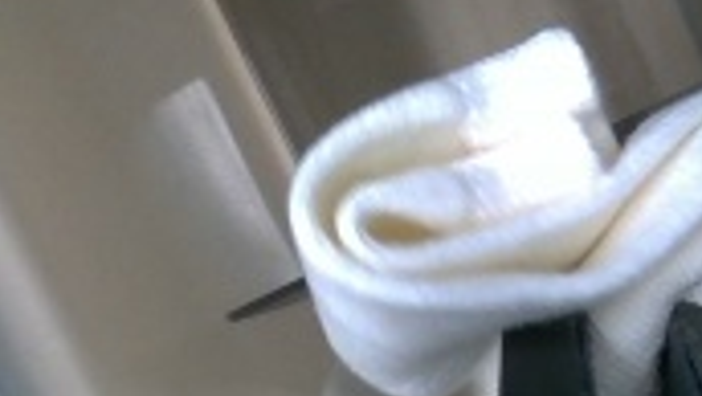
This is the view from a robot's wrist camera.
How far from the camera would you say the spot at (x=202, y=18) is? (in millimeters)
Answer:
It's 160 mm away.
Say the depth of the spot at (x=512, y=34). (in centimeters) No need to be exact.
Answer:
15 cm from the camera.
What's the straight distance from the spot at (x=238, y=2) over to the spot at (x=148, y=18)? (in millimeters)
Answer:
I get 23 mm.
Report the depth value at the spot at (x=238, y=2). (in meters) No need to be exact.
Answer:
It's 0.16 m away.
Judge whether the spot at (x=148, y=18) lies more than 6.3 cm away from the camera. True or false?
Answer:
True.
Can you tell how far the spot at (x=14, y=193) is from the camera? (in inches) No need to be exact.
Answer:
3 in.
